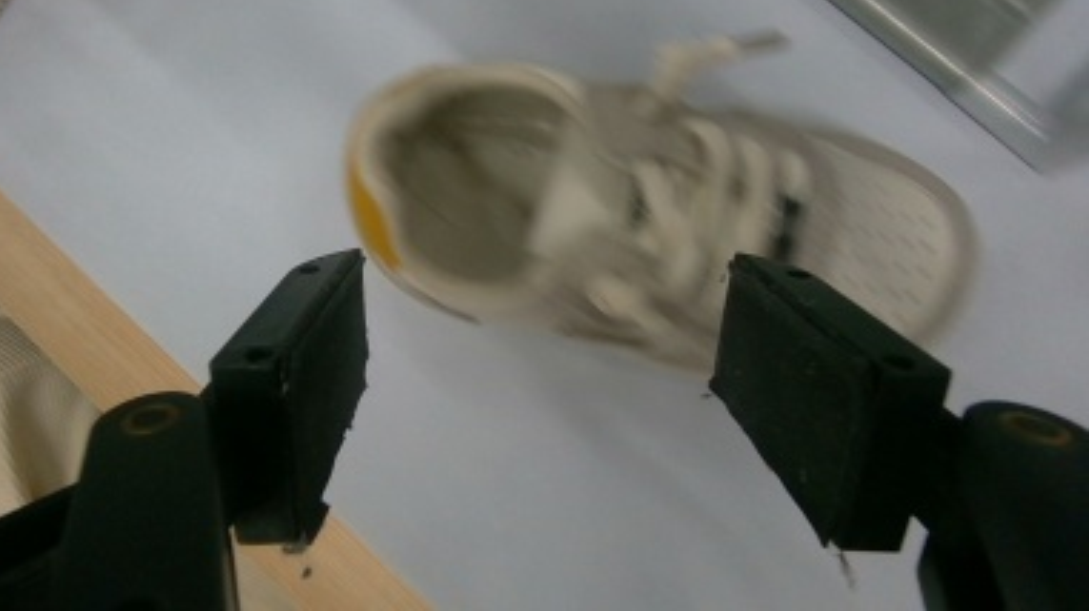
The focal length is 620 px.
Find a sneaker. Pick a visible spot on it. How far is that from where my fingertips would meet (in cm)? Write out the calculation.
Where the fingertips would meet: at (531, 304), depth ≈ 11.2 cm
Sneaker: at (564, 198), depth ≈ 13.8 cm
Ahead = object depth − fingertip depth = 13.8 − 11.2 = 2.6 cm
Right of the fingertips ≈ 0.9 cm
Down from the fingertips ≈ -2.2 cm
Distance = √(ahead² + right² + down²) = √(2.6² + 0.9² + (-2.2)²) = 3.5 cm
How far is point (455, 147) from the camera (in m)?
0.155
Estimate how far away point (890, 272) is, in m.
0.148
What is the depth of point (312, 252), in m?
0.199
